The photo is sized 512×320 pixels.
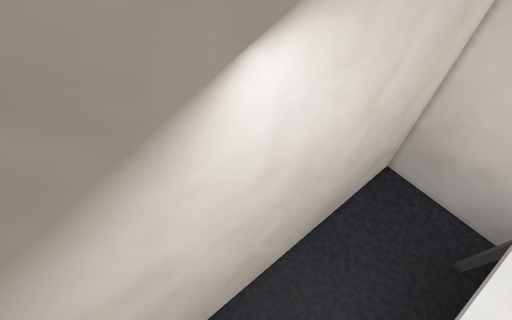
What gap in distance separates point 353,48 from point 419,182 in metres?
2.157

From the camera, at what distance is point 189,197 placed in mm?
740

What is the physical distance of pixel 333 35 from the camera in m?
0.674

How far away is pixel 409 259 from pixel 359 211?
54.1cm

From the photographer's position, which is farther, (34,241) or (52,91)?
(34,241)

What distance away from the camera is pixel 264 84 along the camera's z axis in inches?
24.71

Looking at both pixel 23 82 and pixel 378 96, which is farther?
pixel 378 96

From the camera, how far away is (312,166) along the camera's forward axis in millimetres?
1230

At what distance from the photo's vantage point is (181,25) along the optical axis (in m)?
0.410

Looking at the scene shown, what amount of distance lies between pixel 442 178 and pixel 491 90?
0.880m

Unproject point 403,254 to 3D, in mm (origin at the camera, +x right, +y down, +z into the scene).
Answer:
(1261, 808, 2144)

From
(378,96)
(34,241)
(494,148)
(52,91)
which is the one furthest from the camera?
(494,148)

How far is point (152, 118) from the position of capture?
1.602 ft

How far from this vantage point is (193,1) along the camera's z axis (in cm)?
39.8

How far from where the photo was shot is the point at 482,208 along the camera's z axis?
2.042 meters

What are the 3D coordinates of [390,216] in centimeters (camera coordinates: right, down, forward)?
(125.5, 52.7, 234.0)

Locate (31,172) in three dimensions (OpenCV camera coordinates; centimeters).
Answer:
(-36.8, 2.0, 41.1)

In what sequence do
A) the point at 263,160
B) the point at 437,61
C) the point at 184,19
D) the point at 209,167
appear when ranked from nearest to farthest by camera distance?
the point at 184,19
the point at 209,167
the point at 263,160
the point at 437,61

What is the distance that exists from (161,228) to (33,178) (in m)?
0.387

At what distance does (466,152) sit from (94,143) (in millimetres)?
2377

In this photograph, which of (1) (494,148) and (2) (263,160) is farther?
(1) (494,148)

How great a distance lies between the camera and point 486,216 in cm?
205.2

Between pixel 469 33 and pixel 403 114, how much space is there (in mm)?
542
